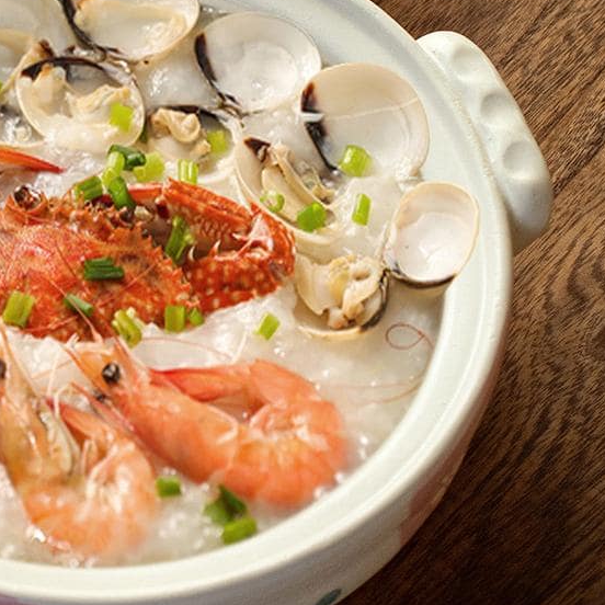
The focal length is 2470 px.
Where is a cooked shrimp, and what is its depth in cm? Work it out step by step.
Pixel: (228, 422)
Opposite edges: (73, 354), (343, 463)
Size in the image = sqrt((343 - 73)^2 + (463 - 354)^2) = 291 px
Physical size: about 8.6 cm
Depth = focal length * physical size / size in the image = 2470 * 8.6 / 291 = 73.0 cm
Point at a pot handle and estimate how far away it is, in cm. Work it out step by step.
Pixel: (498, 133)
Opposite edges: (448, 32), (541, 230)
Size in the image = sqrt((541 - 448)^2 + (230 - 32)^2) = 219 px
Physical size: about 6.8 cm
Depth = focal length * physical size / size in the image = 2470 * 6.8 / 219 = 76.7 cm
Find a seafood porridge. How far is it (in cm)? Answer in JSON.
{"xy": [113, 269], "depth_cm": 76.8}
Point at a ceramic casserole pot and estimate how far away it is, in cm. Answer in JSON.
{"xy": [289, 546], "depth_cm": 70.4}
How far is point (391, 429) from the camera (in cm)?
73.2
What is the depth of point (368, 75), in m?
0.776
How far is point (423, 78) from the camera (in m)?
0.771
